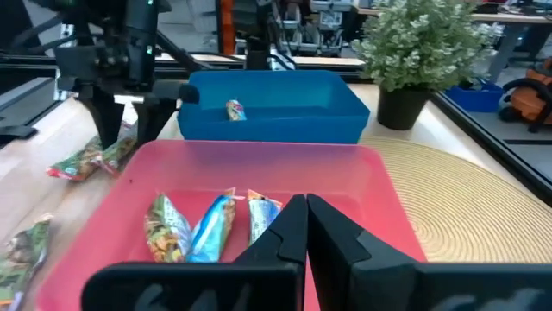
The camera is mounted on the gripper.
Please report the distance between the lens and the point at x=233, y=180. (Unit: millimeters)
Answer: 330 mm
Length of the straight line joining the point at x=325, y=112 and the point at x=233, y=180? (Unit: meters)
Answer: 0.25 m
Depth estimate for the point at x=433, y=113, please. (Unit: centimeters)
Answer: 53 cm
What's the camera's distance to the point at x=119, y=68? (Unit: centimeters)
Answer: 31 cm
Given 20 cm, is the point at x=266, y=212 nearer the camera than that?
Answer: no
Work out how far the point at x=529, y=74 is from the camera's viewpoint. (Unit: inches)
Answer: 83 in
